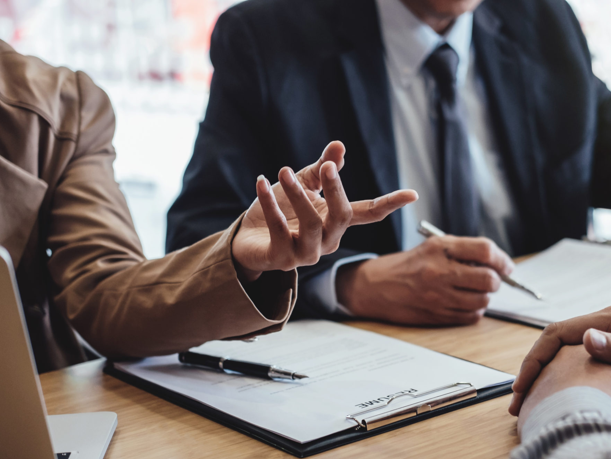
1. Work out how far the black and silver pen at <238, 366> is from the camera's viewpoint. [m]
Depth: 0.982 meters.
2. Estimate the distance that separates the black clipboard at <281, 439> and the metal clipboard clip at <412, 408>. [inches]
Looks like 4.5 inches.
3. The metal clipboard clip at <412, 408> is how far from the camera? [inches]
34.9 inches.
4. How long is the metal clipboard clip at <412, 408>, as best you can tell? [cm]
I'd guess 11.2 centimeters.
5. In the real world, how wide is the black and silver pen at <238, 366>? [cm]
1.1 centimeters wide.
